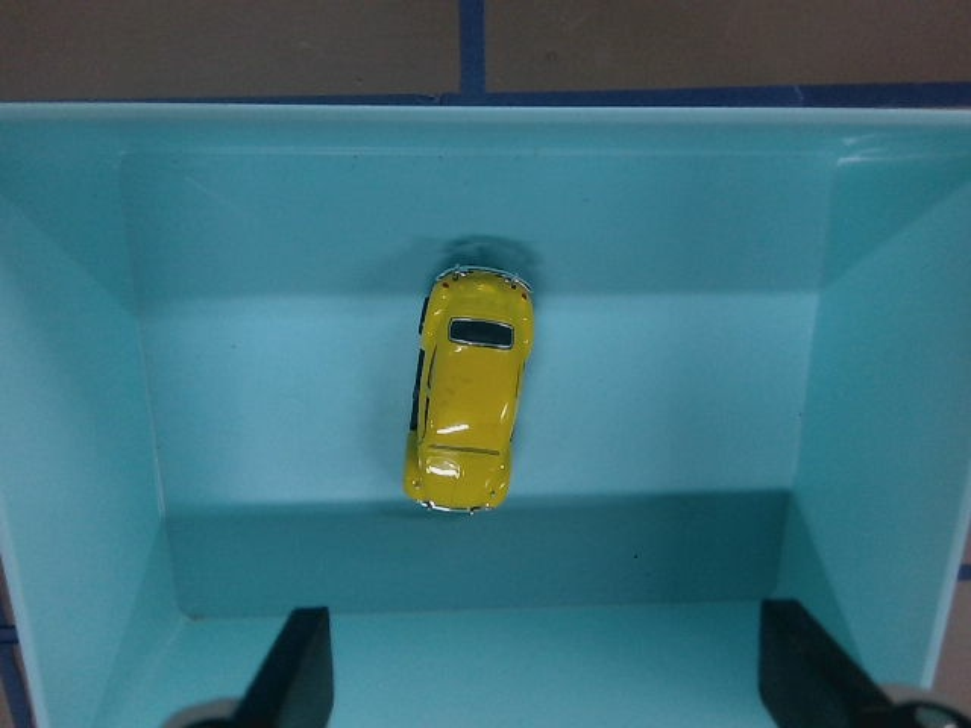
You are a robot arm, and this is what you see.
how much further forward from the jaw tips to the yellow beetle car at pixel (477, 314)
12.4 cm.
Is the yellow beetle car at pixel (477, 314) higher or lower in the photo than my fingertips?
Higher.
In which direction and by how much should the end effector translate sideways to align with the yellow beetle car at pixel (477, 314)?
Left by 1.7 cm.
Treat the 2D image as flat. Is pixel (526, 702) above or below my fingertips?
Below.
